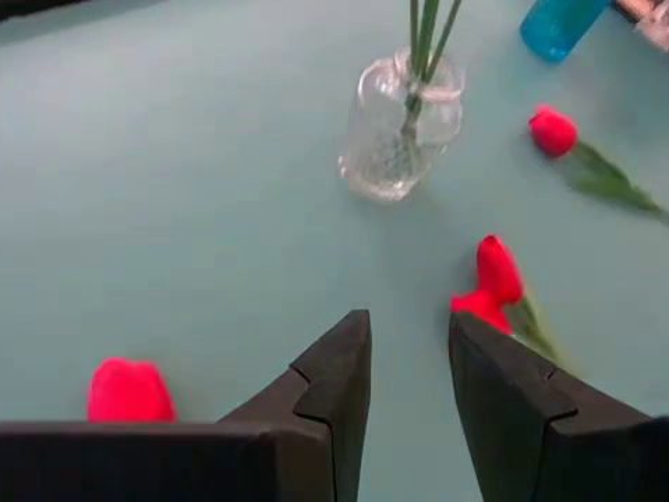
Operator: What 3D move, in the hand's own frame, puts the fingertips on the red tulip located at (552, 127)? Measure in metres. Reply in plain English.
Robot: Relative to the jaws and in their own frame, the red tulip located at (552, 127) is 0.146m right, 0.026m up and 0.314m forward.
